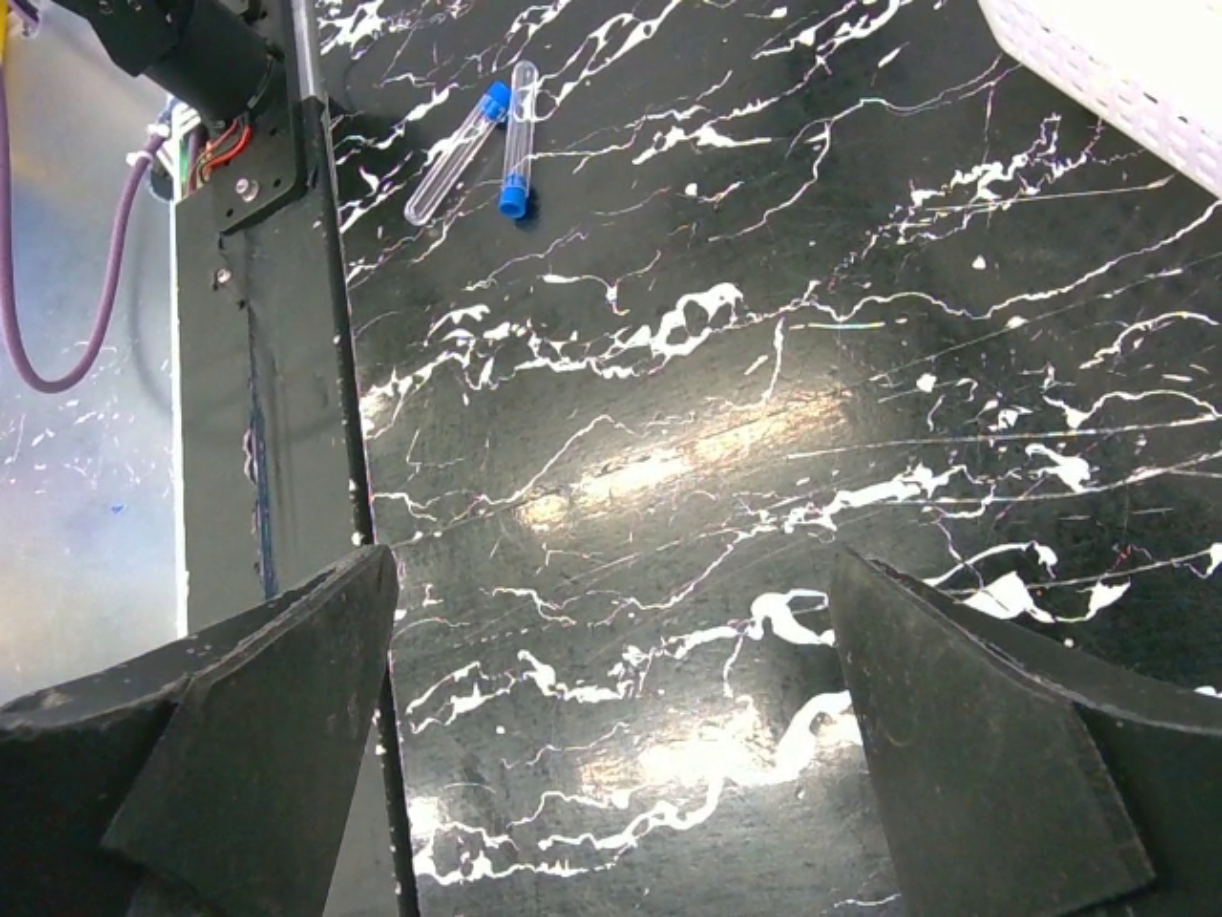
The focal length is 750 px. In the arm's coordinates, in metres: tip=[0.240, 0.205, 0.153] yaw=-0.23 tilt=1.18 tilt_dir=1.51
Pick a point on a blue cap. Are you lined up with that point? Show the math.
Blue cap: at (493, 104)
Going straight down, the gripper lands at: (765, 615)
Gap right in the picture ≈ -0.122 m
Gap up in the picture ≈ 0.262 m
Picture right, in the arm's axes = (cos(yaw), sin(yaw)) = (cos(-0.23), sin(-0.23)) = (0.974, -0.228)
Picture up, in the arm's axes = (-sin(yaw), cos(yaw)) = (0.228, 0.974)
Move = gap right * picture right + gap up * picture up = -0.122 * (0.974, -0.228) + 0.262 * (0.228, 0.974) = (-0.059, 0.283) m
Target = tip + move = (0.240, 0.205) + (-0.059, 0.283) = (0.181, 0.488) m
Distance to move = sqrt((-0.059)^2 + 0.283^2) = 0.289 m
Lined up (within 0.02 m)? 0.289 >= 0.02, so no
